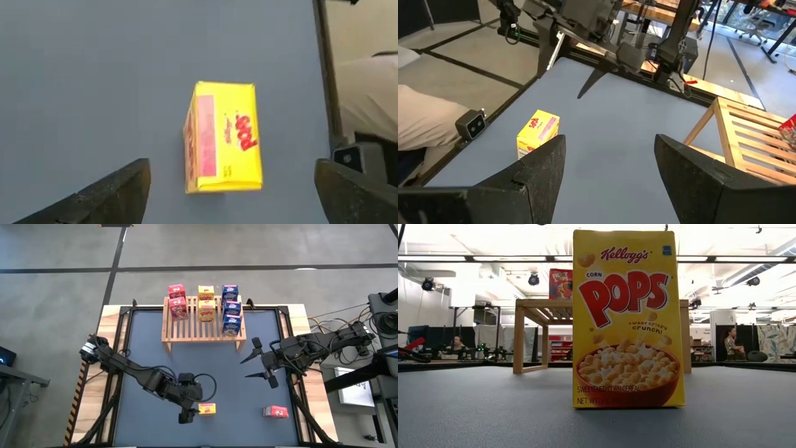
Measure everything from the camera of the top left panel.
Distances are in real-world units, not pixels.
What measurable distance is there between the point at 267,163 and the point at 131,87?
0.564 ft

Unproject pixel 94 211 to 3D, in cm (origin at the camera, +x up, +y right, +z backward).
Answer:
(-2.4, -2.5, -6.6)

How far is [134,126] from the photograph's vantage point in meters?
0.29

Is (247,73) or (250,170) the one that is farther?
(247,73)

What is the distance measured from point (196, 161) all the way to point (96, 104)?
17.0cm

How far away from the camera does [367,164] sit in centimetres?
25.7

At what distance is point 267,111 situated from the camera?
1.043 feet

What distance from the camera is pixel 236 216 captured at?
0.903ft

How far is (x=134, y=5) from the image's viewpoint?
0.34 metres

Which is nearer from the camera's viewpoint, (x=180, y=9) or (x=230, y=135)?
(x=230, y=135)

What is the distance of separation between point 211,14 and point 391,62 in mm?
590

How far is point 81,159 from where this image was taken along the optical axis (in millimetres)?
275

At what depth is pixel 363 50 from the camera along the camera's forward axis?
135.2 cm

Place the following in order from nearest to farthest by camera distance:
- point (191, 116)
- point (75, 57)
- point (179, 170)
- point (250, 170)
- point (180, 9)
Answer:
point (250, 170), point (191, 116), point (179, 170), point (75, 57), point (180, 9)

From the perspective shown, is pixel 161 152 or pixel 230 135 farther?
pixel 161 152

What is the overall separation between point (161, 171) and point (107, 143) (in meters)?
0.06

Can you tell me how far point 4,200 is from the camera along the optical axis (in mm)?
254

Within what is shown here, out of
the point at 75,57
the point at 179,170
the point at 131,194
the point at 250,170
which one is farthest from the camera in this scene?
the point at 75,57

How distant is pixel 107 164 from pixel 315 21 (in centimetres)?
32.2

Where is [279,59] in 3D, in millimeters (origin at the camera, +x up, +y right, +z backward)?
(67, 101, -345)

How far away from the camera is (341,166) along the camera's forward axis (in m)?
0.09

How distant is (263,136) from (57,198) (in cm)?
22.0

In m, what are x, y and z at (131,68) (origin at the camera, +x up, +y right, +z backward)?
(0.049, -0.076, -0.316)
